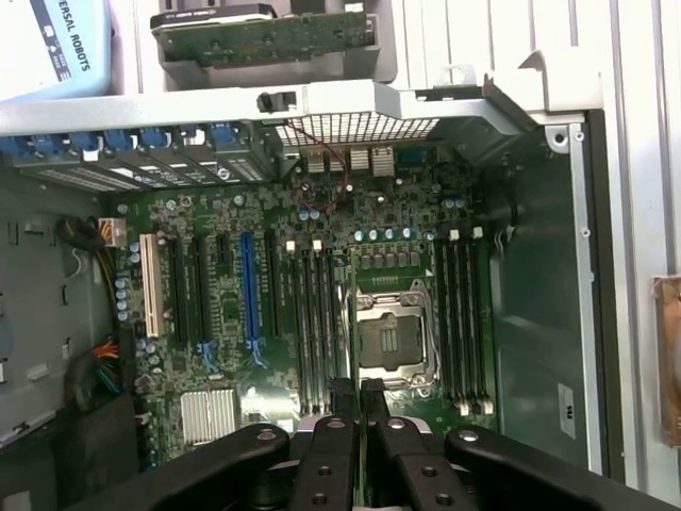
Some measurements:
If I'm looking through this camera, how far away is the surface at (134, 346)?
about 14.1 inches
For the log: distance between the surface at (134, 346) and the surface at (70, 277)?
about 3.2 inches
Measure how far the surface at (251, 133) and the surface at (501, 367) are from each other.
about 10.8 inches
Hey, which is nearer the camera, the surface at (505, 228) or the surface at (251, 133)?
the surface at (251, 133)
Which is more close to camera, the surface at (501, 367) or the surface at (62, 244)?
the surface at (62, 244)
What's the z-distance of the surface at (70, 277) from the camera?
about 12.2 inches
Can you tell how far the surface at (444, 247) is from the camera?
about 14.3 inches
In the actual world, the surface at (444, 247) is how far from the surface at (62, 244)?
about 11.8 inches
